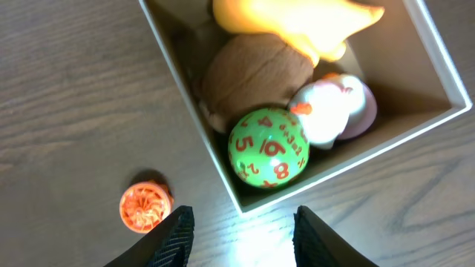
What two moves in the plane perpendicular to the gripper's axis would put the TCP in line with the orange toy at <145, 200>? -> To center the orange toy at <145, 200> on the tool axis, the gripper moves 4 in left and 4 in down.
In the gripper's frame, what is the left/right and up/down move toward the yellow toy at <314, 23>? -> Move the gripper 3 in right and 3 in up.
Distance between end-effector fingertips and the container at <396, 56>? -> It's 8 in.
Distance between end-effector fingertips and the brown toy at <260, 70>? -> It's 5 in.
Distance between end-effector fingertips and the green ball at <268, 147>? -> It's 3 in.
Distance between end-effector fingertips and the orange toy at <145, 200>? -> It's 7 in.
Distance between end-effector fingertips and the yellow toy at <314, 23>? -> It's 7 in.
